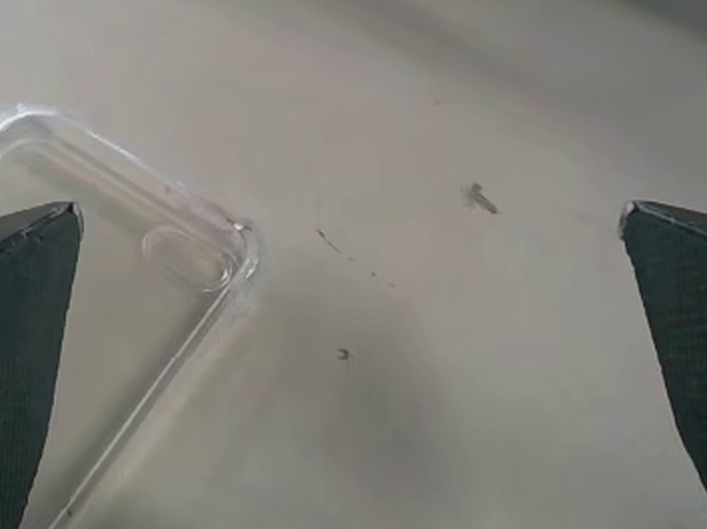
the spot at pixel <614, 2> distance from viewpoint = 251 mm
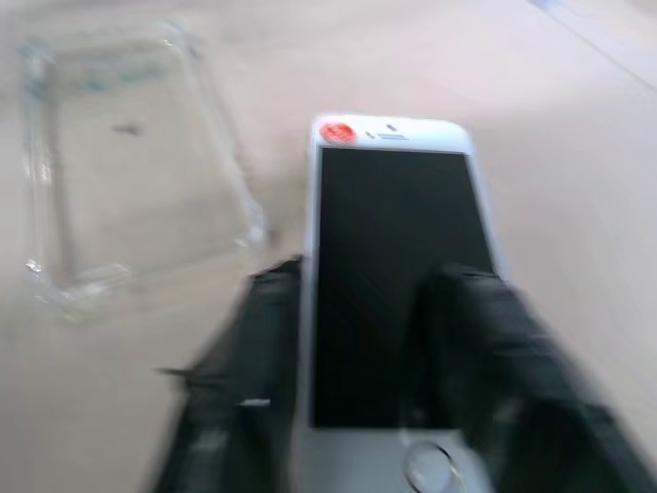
the spot at pixel <92, 270> distance from viewpoint = 111 mm
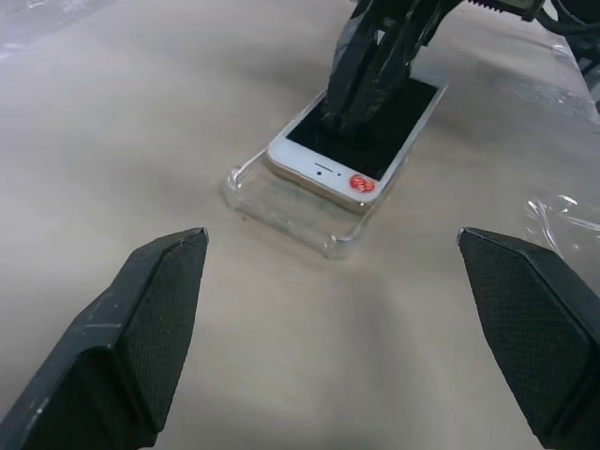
the spot at pixel <561, 71> distance from viewpoint = 310 mm
